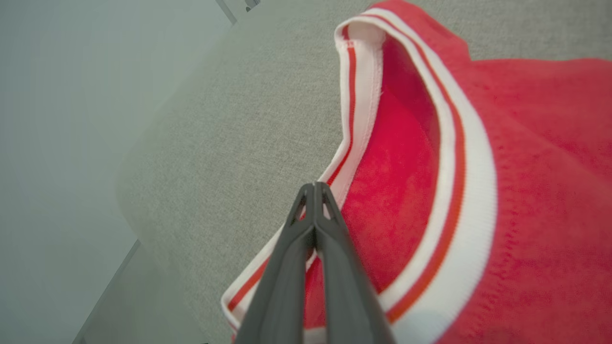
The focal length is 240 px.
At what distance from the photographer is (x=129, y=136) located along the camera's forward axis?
59.8 centimetres

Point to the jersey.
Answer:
[526, 144]

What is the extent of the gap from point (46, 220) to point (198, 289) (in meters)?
0.587

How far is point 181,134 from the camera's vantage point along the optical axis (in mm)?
297

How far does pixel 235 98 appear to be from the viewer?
26.7 cm

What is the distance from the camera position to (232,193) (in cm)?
19.5

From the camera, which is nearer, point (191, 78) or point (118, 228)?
point (191, 78)

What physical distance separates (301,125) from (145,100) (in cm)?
63.8

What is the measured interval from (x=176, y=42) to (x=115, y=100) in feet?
0.815

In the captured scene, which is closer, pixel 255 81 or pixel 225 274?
pixel 225 274

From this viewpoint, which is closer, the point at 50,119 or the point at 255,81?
the point at 255,81

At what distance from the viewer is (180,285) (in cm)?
19.5

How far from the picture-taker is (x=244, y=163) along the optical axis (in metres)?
0.204

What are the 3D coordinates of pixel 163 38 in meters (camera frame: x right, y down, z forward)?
(-0.404, -0.374, 0.657)

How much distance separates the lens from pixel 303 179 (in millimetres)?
161

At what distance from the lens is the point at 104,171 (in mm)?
566

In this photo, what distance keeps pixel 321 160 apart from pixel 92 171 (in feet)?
2.149

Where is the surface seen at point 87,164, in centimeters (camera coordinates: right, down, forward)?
(-52.2, -1.4, 54.6)
